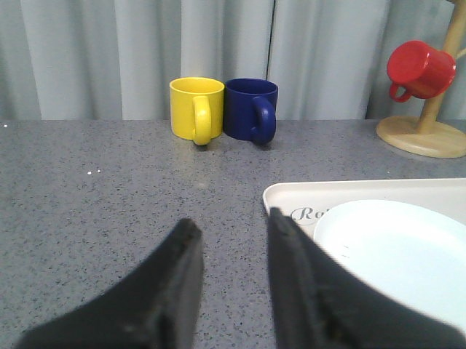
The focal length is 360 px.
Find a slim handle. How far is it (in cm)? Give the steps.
Pixel: (263, 132)
Edges: (263, 97), (263, 143)
Apparent size = 143 - 97 = 46 px
True size: about 7.1 cm
Distance from the camera = focal length * true size / apparent size = 360 * 7.1 / 46 = 55.6 cm
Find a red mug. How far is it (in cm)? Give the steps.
Pixel: (423, 69)
Edges: (418, 40), (425, 98)
Apparent size = sqrt((425 - 418)^2 + (98 - 40)^2) = 58 px
True size: about 8.6 cm
Distance from the camera = focal length * true size / apparent size = 360 * 8.6 / 58 = 53.4 cm
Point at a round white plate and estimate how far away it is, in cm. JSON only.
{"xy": [405, 249], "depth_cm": 36.9}
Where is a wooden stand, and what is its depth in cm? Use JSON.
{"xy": [423, 136], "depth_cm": 60.6}
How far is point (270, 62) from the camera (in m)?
0.620
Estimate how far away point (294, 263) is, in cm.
8.6
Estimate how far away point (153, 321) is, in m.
0.062
